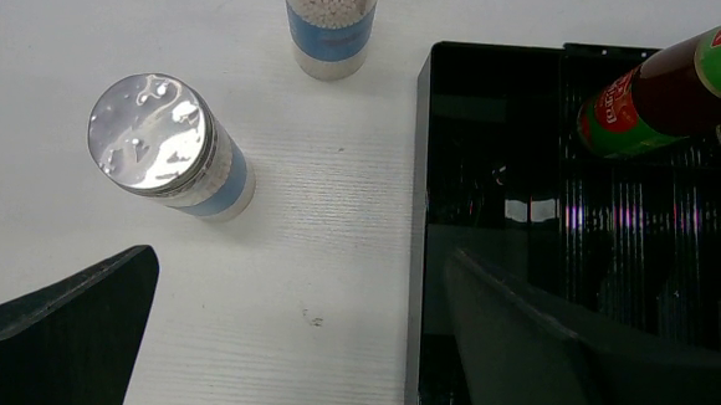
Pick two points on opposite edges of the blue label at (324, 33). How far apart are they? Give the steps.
Physical size: about 5.2 cm
Edge pixels: (291, 33), (369, 34)
Size in pixels = sqrt((369 - 291)^2 + (34 - 33)^2) = 78 px
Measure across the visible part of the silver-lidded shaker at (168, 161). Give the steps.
Physical size: about 5.3 cm
Edge pixels: (150, 198), (201, 96)
Size in pixels = sqrt((201 - 150)^2 + (198 - 96)^2) = 114 px
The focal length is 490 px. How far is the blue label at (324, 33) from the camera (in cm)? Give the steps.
Depth = focal length * physical size / size in pixels = 490 * 5.2 / 78 = 32.7 cm
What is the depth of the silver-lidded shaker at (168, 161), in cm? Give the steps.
Depth = focal length * physical size / size in pixels = 490 * 5.3 / 114 = 22.8 cm
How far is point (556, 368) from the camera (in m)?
0.081
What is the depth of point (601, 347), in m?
0.073
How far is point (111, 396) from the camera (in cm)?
11.8
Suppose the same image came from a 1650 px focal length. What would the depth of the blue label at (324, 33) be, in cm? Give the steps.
Depth = focal length * physical size / size in pixels = 1650 * 5.2 / 78 = 110.0 cm
